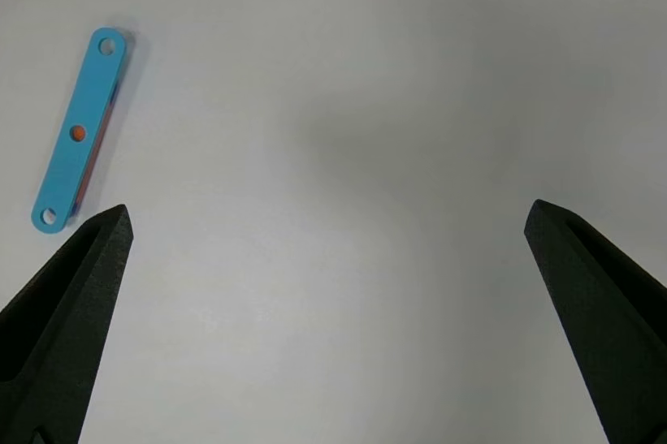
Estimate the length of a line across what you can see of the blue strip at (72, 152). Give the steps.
Real size ≈ 11.9 cm
Edge pixels: (46, 232), (114, 29)
Size in pixels = sqrt((114 - 46)^2 + (232 - 29)^2) = 214 px
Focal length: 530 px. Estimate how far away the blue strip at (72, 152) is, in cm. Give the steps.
Depth = focal length * real size / size in pixels = 530 * 11.9 / 214 = 29.5 cm
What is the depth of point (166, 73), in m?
0.298
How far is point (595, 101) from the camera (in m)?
0.282
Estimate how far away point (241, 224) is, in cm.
30.4
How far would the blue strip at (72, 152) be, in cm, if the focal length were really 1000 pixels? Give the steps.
Depth = focal length * real size / size in pixels = 1000 * 11.9 / 214 = 55.6 cm
